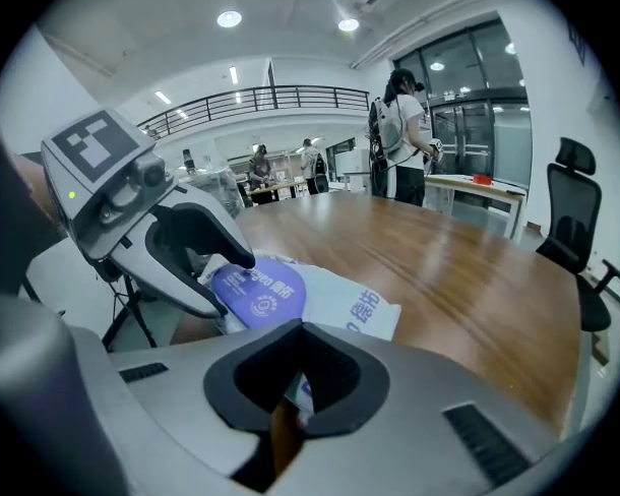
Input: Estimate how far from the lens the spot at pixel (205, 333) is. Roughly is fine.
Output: about 0.14 m
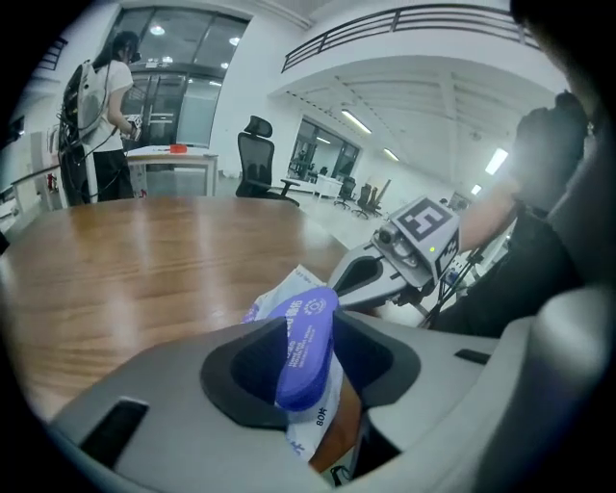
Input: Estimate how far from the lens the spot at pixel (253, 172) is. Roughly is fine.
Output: about 1.31 m
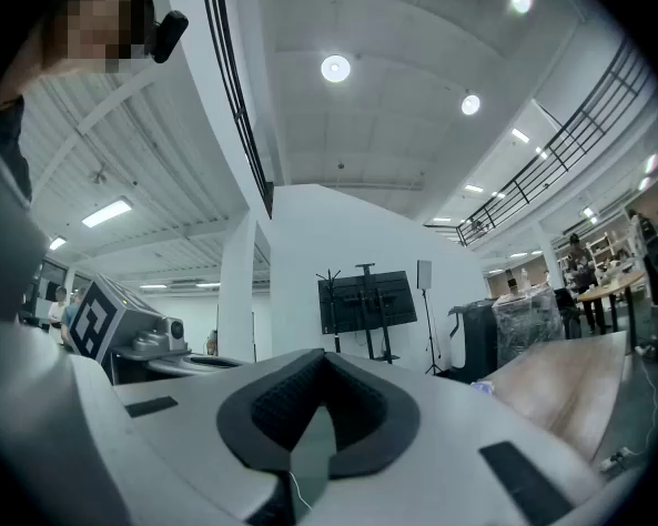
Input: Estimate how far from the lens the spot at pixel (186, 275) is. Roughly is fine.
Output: about 3.04 m
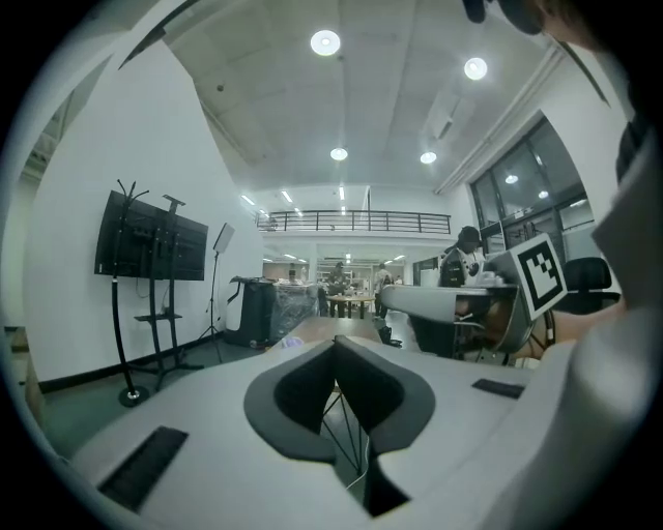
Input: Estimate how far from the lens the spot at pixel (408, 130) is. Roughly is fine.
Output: about 3.90 m
